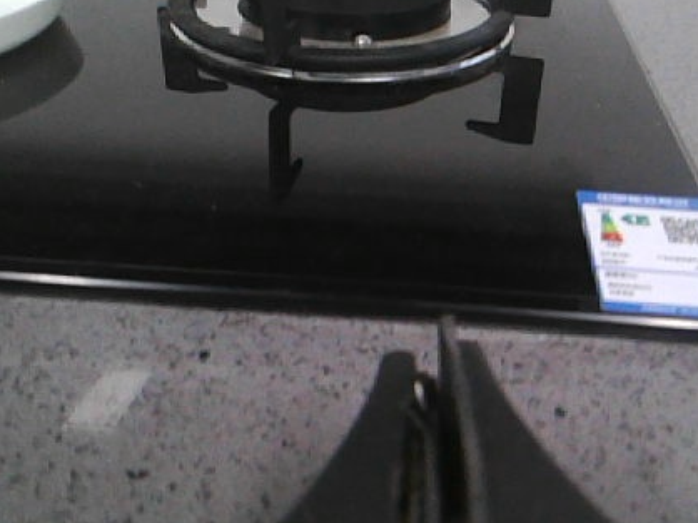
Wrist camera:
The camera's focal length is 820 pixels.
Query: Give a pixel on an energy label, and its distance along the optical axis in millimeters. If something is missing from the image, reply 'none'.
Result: (667, 253), 257 mm
